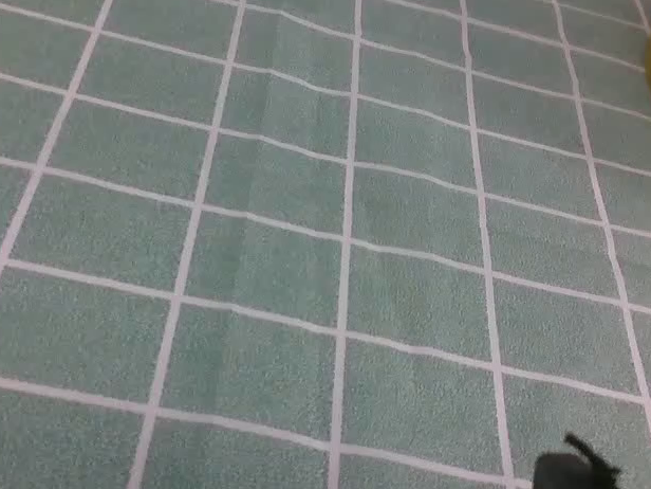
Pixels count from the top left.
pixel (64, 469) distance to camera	21.1 cm
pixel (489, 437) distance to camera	25.3 cm
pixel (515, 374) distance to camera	27.3 cm
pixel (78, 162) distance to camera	28.4 cm
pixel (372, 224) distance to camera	30.2 cm
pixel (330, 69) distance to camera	35.8 cm
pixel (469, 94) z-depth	37.3 cm
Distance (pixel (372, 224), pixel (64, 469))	12.9 cm
